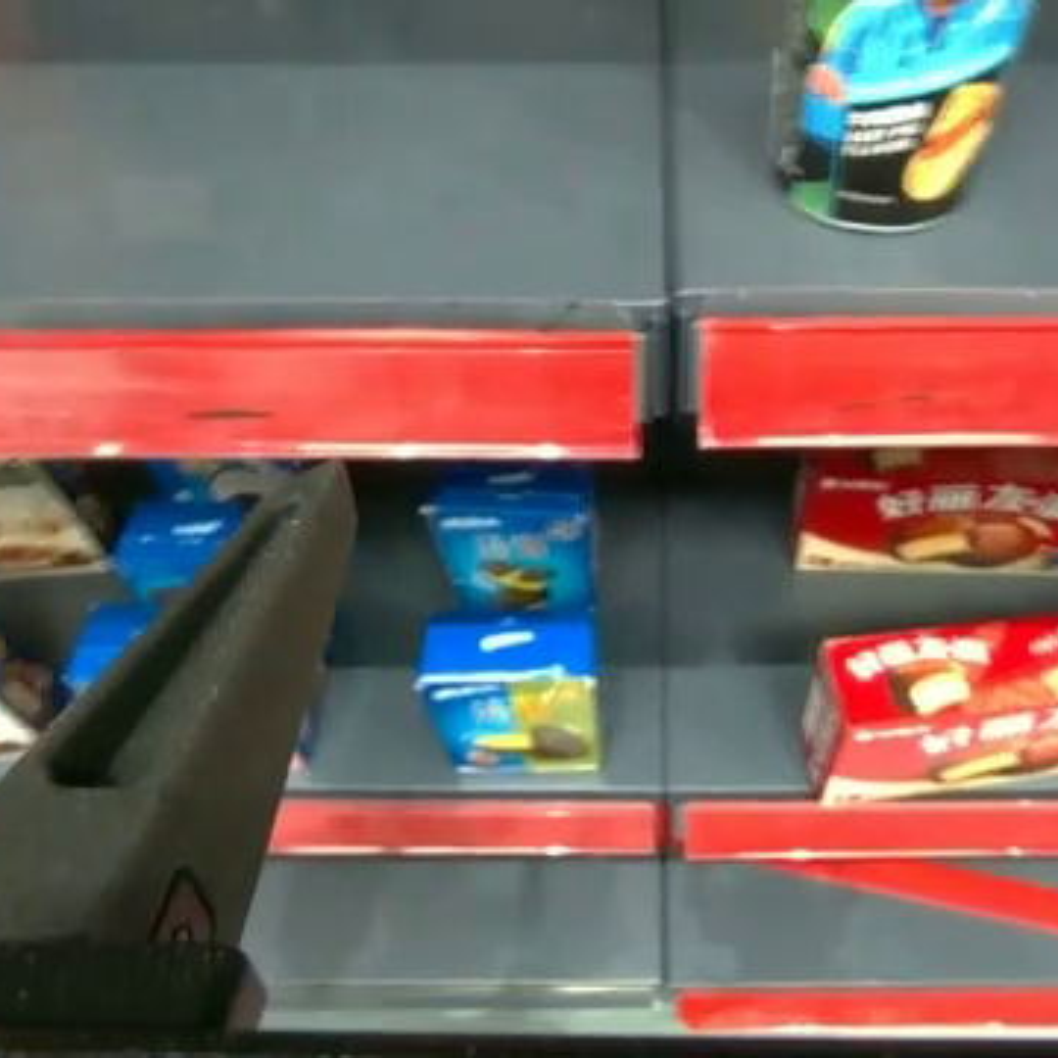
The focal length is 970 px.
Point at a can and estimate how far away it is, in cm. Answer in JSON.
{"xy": [889, 63], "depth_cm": 28.8}
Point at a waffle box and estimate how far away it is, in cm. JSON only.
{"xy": [953, 706], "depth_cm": 52.6}
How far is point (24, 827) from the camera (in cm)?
7.1
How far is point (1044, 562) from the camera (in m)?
0.68
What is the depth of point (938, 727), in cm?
52.6
